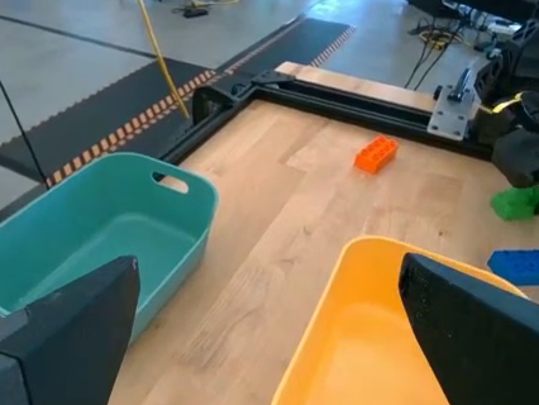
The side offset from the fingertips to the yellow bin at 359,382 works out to ninety-three millimetres right.
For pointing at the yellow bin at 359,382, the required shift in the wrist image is down.
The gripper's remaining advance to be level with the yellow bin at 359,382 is one hundred sixty-five millimetres.
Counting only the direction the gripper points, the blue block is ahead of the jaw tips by two hundred sixty-four millimetres.
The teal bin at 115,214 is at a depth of four hundred sixty millimetres.
